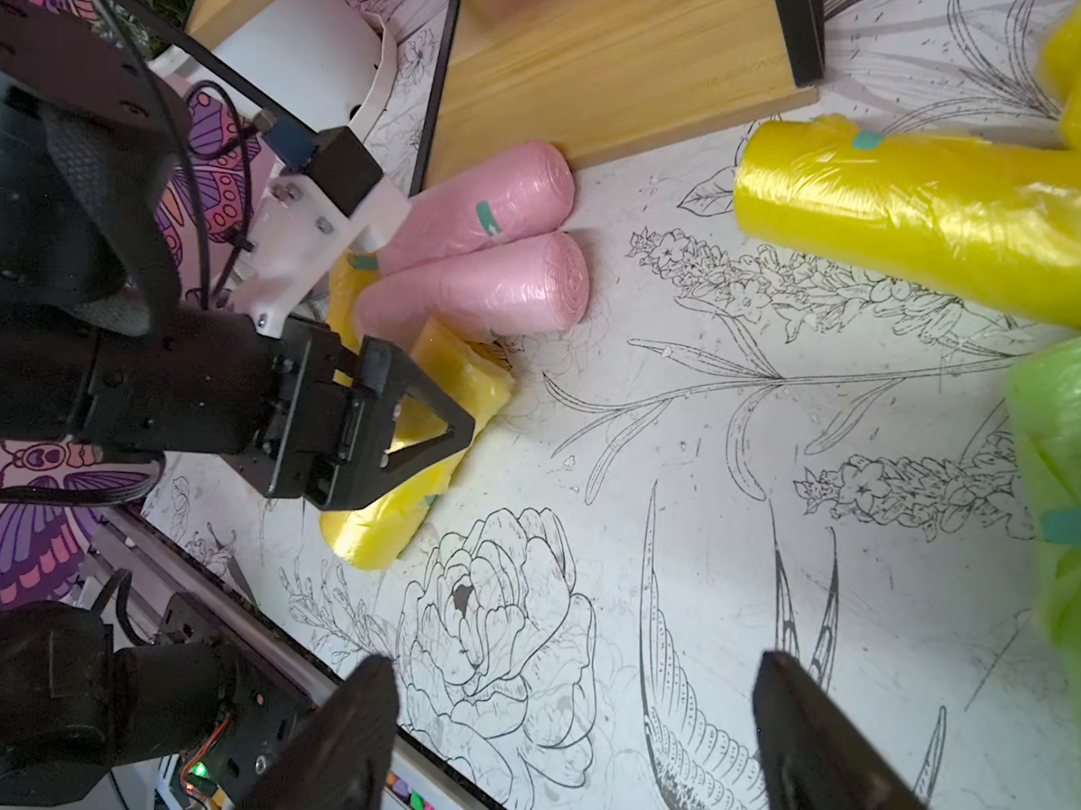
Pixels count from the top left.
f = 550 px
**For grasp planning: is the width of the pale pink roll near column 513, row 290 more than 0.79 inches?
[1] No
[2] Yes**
2

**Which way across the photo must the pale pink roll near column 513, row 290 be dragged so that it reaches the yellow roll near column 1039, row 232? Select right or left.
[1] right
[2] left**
1

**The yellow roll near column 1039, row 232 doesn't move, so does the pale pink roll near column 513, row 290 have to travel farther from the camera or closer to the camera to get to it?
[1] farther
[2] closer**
2

